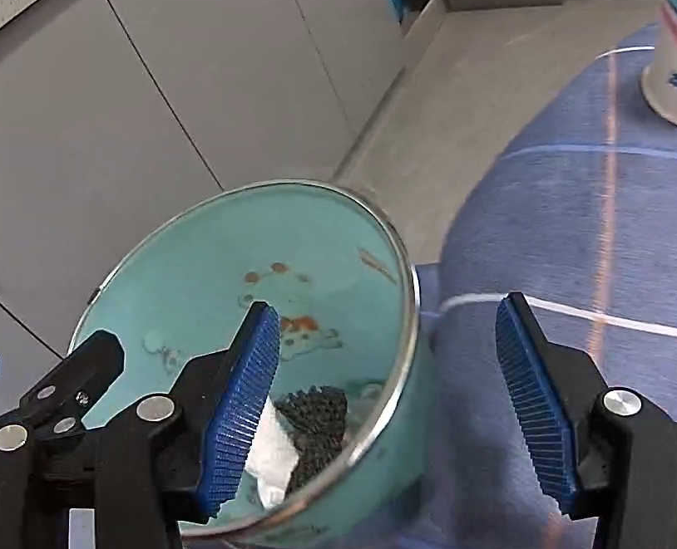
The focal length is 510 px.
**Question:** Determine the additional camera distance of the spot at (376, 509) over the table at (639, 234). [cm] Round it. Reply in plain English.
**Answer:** Roughly 4 cm.

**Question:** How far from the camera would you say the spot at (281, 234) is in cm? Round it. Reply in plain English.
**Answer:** It's 35 cm away.

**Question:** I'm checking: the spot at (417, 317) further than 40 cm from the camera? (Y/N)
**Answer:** N

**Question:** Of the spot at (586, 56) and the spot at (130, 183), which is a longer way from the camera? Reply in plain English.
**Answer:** That would be the spot at (586, 56).

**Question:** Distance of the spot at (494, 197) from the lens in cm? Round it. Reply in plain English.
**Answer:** Somewhere near 22 cm.

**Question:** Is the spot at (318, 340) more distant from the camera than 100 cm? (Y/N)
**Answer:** N

